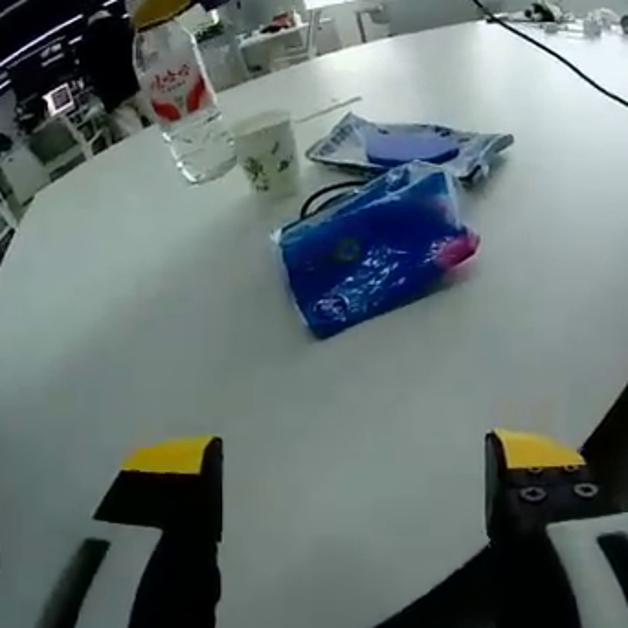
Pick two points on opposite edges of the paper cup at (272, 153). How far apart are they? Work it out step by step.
True span ~ 6.0 cm
Endpoints: (237, 160), (295, 150)
Span in pixels = sqrt((295 - 237)**2 + (160 - 150)**2) = 59 px
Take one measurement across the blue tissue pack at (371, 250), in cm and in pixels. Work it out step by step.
True span ~ 13.0 cm
Endpoints: (291, 290), (457, 208)
Span in pixels = sqrt((457 - 291)**2 + (290 - 208)**2) = 185 px
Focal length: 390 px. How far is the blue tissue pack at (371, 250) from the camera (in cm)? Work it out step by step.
Distance = focal length * true span / span in pixels = 390 * 13.0 / 185 = 27.4 cm
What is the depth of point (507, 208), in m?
0.31
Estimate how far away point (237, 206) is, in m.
0.41
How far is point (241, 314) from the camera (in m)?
0.28
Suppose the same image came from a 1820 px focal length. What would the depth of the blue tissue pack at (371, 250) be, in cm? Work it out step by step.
Distance = focal length * true span / span in pixels = 1820 * 13.0 / 185 = 127.9 cm
